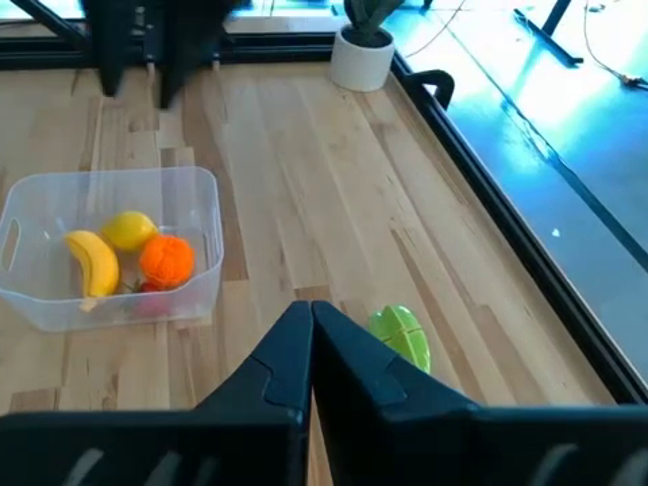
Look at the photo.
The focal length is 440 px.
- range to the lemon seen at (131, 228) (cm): 44.8
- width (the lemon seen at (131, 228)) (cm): 4.4
